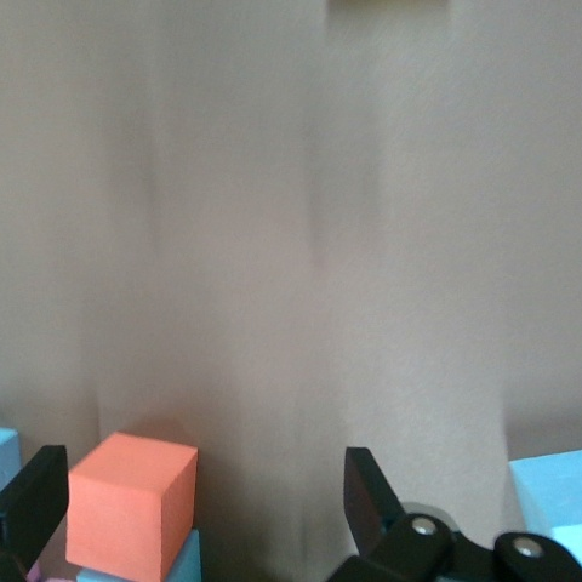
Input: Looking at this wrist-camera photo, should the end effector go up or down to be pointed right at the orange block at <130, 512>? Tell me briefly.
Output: The gripper should go down.
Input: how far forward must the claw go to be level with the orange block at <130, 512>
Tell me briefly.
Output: It's 92 mm.
